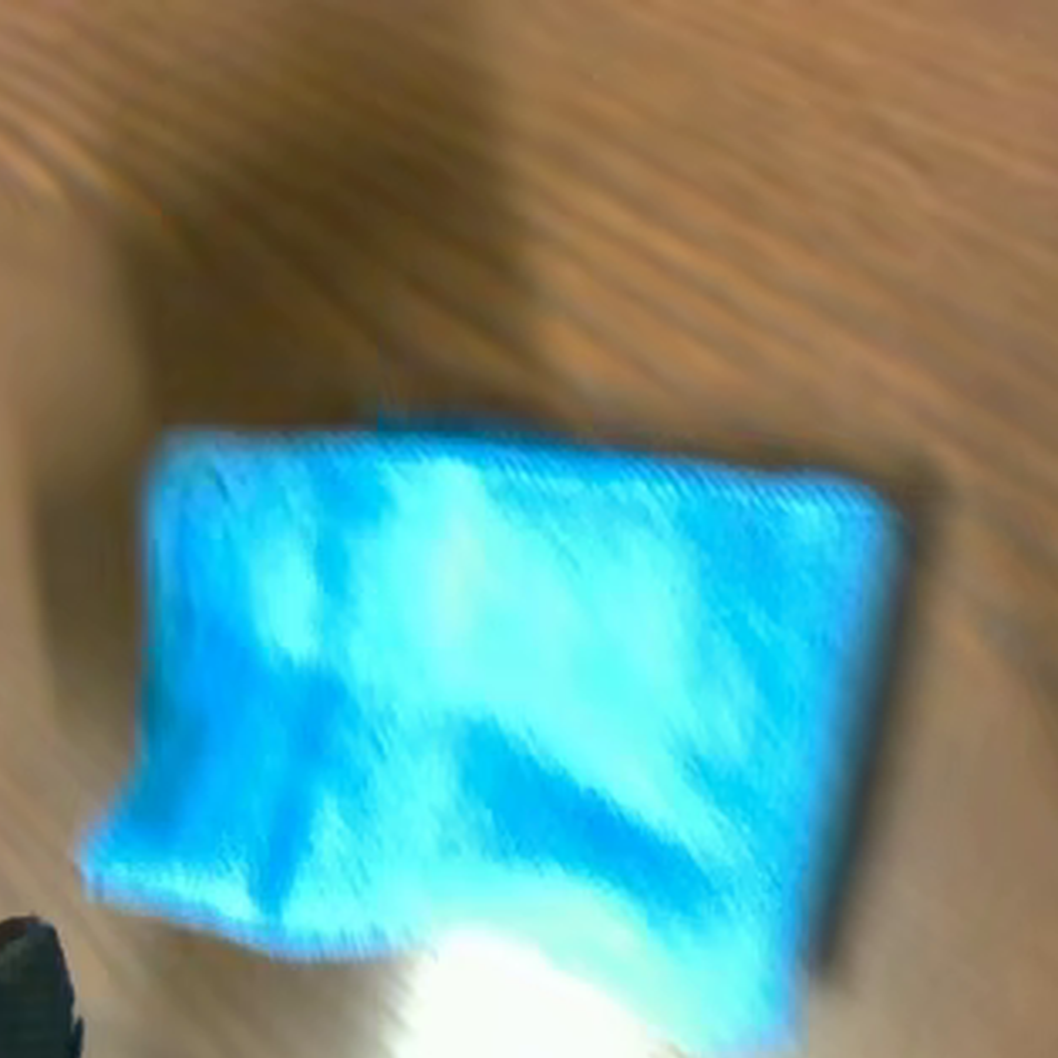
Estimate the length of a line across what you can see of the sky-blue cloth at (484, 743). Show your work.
Physical size ≈ 10.1 cm
Endpoints: (450, 929), (539, 445)
Size in the image = √((539 − 450)² + (929 − 445)²) = 492 px
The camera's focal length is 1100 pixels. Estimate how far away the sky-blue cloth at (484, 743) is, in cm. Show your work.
Depth = focal length × physical size ÷ size in the image = 1100 × 10.1 ÷ 492 = 22.6 cm
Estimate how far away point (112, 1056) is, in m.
0.285
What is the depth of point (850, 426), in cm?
25.2
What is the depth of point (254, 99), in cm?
32.3
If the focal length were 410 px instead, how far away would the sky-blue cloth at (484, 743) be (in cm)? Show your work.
Depth = focal length × physical size ÷ size in the image = 410 × 10.1 ÷ 492 = 8.4 cm
